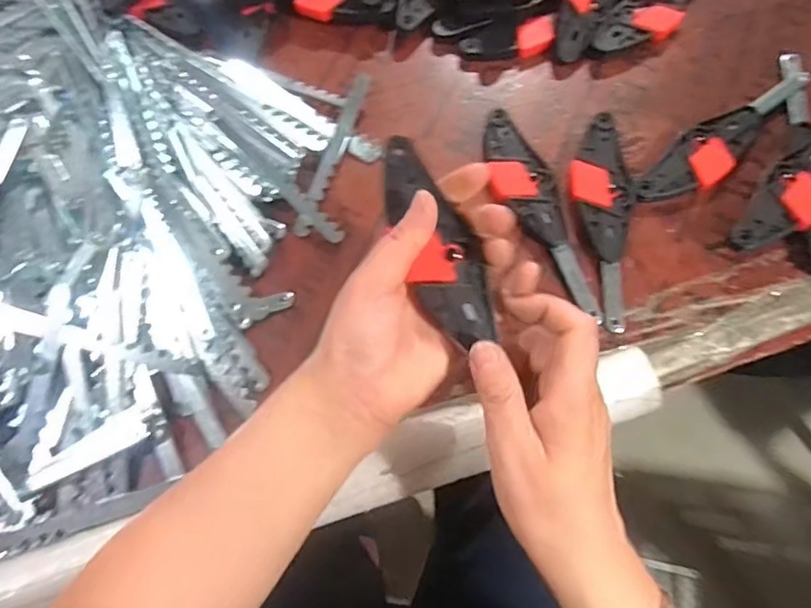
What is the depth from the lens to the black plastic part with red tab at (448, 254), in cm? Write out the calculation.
Edges: (398, 136), (468, 350)
Actual span across the view ≈ 12.3 cm
Span in pixels = sqrt((468 - 398)^2 + (350 - 136)^2) = 225 px
Focal length ≈ 550 px
Depth = focal length * actual span / span in pixels = 550 * 12.3 / 225 = 30.1 cm
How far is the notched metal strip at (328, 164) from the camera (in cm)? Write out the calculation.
Edges: (367, 74), (303, 236)
Actual span across the view ≈ 14.2 cm
Span in pixels = sqrt((367 - 303)^2 + (236 - 74)^2) = 174 px
Depth = focal length * actual span / span in pixels = 550 * 14.2 / 174 = 44.9 cm
